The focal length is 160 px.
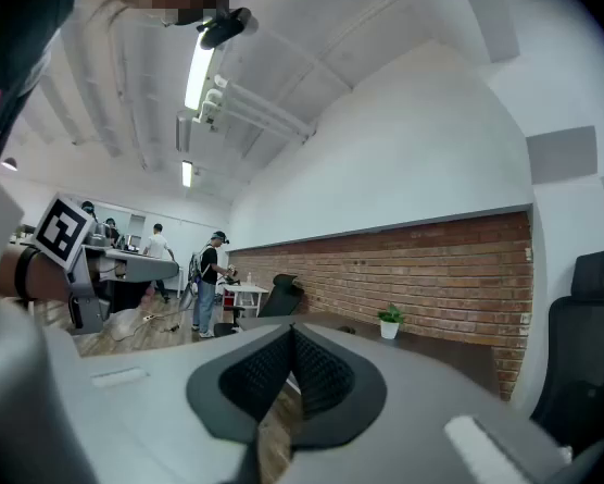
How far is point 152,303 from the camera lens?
7.985 feet

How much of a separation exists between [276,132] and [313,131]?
0.45 meters

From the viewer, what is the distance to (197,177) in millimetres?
3580

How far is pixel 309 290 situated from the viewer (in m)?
1.61

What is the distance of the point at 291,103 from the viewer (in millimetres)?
1719

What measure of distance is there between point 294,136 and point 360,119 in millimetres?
897

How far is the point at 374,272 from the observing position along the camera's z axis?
1104 mm

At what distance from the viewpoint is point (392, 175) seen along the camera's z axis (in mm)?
959

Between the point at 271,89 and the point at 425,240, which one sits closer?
the point at 425,240

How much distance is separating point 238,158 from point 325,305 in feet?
10.05

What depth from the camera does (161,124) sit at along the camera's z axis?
2037mm

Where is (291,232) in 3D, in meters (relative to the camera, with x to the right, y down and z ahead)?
(-0.114, -0.110, 1.806)

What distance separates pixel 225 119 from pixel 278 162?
1.06 meters

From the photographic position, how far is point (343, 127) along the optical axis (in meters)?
1.41

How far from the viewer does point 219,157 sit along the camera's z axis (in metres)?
2.83

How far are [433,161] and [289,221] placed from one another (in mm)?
1474

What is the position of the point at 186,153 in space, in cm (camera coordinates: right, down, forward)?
(-216.6, -167.6, 244.0)

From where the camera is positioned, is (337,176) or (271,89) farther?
(271,89)

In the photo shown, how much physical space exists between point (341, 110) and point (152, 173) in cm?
530.5

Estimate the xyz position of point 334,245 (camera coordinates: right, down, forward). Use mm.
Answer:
(290, 29, 1460)

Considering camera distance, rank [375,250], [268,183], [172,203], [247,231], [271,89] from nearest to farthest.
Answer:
1. [375,250]
2. [271,89]
3. [268,183]
4. [247,231]
5. [172,203]

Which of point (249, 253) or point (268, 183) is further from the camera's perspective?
point (249, 253)

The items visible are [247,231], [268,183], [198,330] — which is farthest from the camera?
[247,231]
